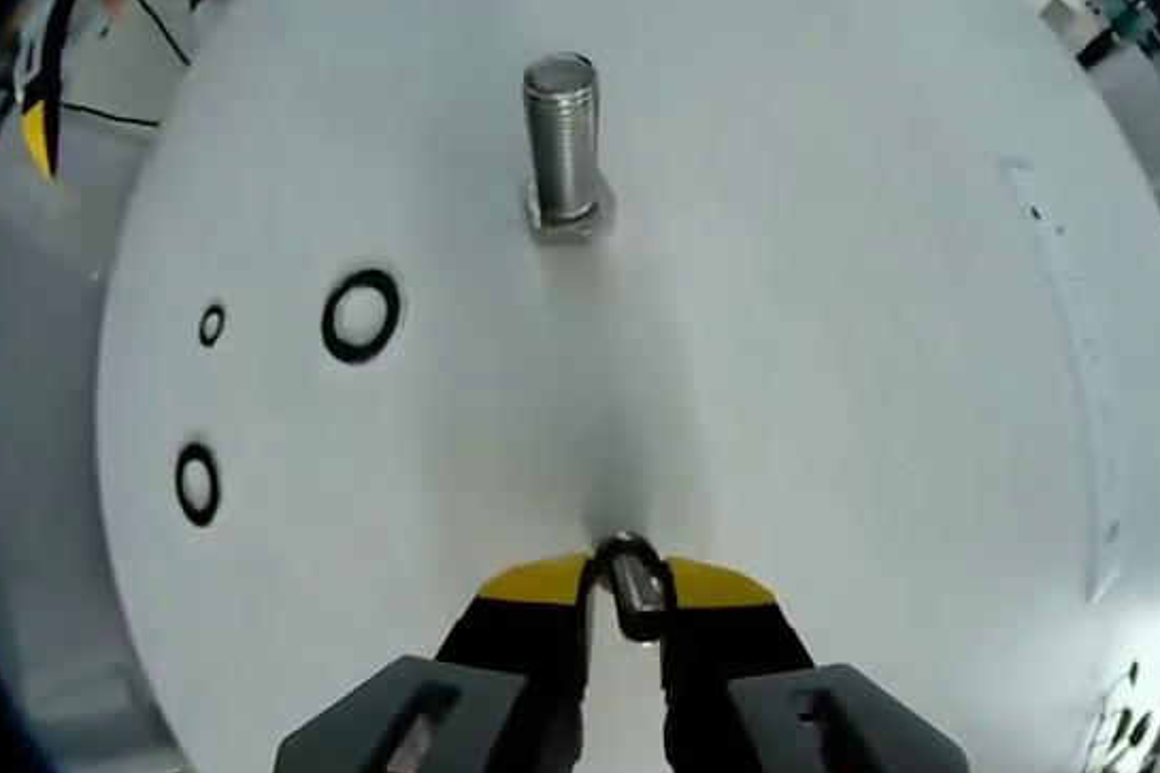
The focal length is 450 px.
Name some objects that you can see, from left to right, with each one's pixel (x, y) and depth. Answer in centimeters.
1. black rubber ring: [379, 280], 14.8 cm
2. silver metal bolt: [569, 199], 13.2 cm

